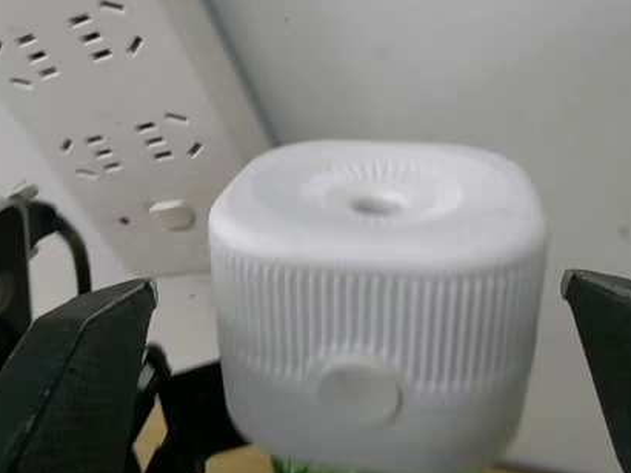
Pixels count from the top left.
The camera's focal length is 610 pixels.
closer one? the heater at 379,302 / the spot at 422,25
heater at 379,302
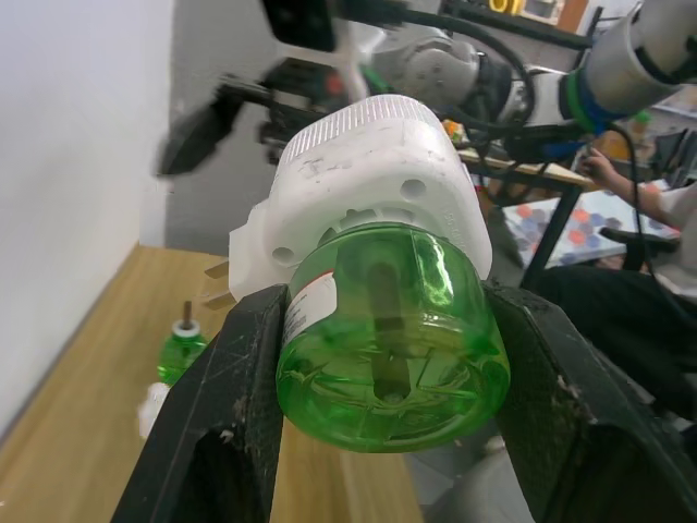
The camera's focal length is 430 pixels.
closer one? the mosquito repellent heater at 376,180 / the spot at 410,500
mosquito repellent heater at 376,180
